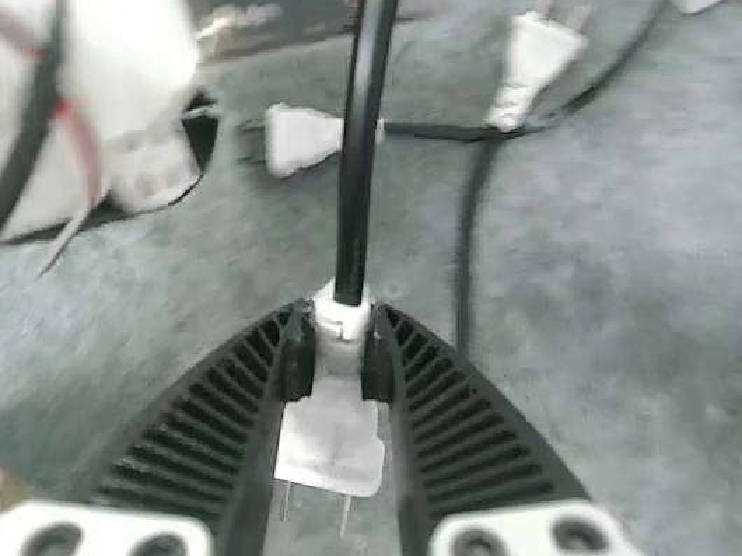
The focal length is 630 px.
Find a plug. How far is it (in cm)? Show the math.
Pixel: (542, 48)
Opposite edges: (508, 39), (555, 79)
Size in pixels = √((555 - 508)² + (79 - 39)²) = 62 px
Actual size ≈ 2.2 cm
Depth = focal length · actual size / size in pixels = 630 · 2.2 / 62 = 22.4 cm
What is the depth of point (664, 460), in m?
0.20
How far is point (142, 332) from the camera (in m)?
0.22
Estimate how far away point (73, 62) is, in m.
0.11
